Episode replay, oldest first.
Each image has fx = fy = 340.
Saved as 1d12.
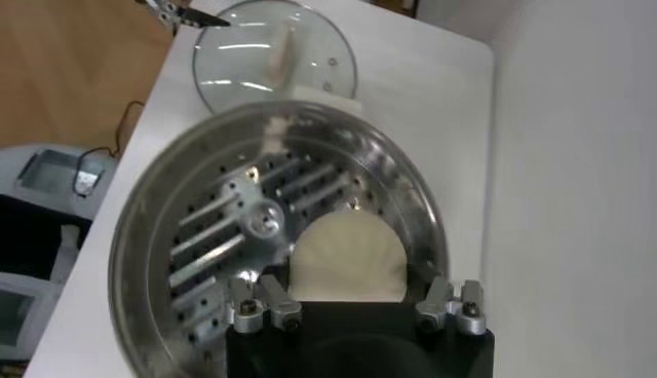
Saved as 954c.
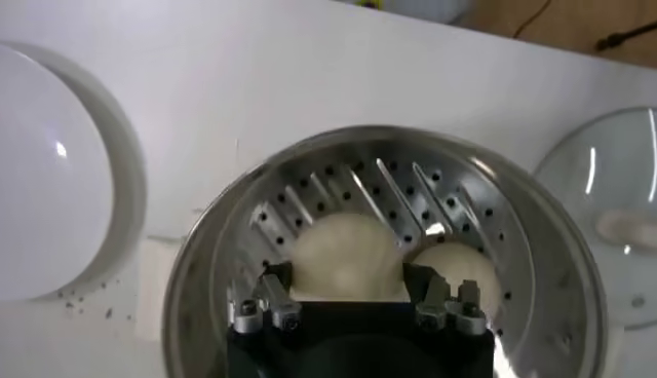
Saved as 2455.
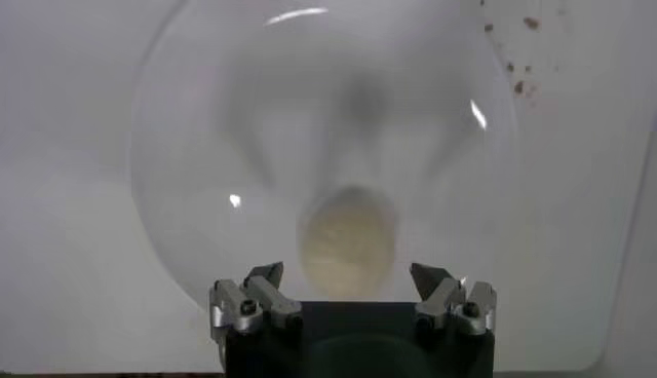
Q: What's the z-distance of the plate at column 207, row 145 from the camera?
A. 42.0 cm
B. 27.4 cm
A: B
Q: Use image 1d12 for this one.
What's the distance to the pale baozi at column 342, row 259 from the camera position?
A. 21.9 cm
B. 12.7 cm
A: A
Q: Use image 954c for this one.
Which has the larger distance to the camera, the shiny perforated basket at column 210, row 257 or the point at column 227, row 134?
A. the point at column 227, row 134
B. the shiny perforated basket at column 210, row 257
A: A
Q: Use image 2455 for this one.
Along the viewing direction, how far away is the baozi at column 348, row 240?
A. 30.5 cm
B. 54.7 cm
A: A
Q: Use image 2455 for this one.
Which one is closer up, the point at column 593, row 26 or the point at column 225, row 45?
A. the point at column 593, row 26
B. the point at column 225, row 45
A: B
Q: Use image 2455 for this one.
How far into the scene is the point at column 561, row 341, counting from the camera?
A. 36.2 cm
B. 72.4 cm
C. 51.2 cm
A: A
